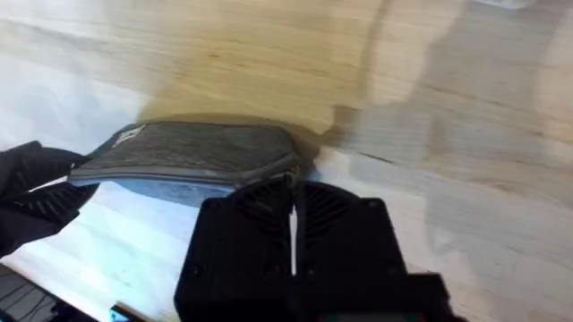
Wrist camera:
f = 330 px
closer to viewer the surface at (x=536, y=271) vs the surface at (x=121, y=157) ... surface at (x=536, y=271)
depth order the surface at (x=507, y=62) vs the surface at (x=300, y=95) - farther ... surface at (x=300, y=95)
the surface at (x=440, y=52) depth estimate (centimetres) ... 24
